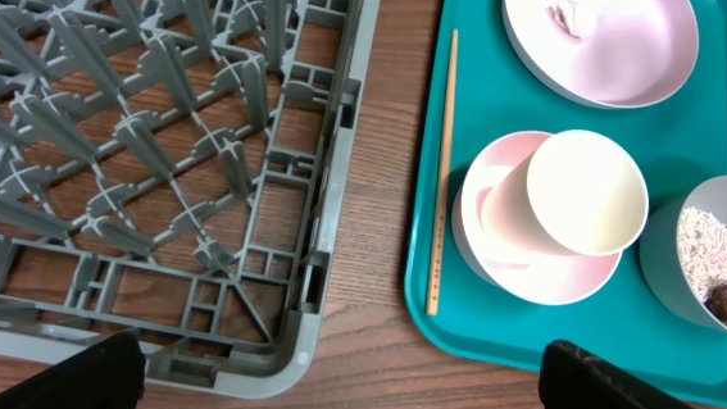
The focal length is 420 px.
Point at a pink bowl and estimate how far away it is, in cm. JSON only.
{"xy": [622, 68], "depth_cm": 37.2}
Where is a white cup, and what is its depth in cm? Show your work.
Location: (566, 207)
Endpoints: (527, 158), (610, 254)
Apparent size = √((610 - 527)² + (254 - 158)²) = 127 px
Actual size ≈ 7.1 cm
Distance from the camera = focal length · actual size / apparent size = 420 · 7.1 / 127 = 23.5 cm
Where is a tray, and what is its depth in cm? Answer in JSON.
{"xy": [685, 137], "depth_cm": 37.2}
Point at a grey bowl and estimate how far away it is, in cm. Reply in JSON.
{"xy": [719, 196], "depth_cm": 32.6}
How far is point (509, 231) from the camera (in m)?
0.261
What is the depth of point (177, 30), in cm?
31.6
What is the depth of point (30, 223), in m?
0.226
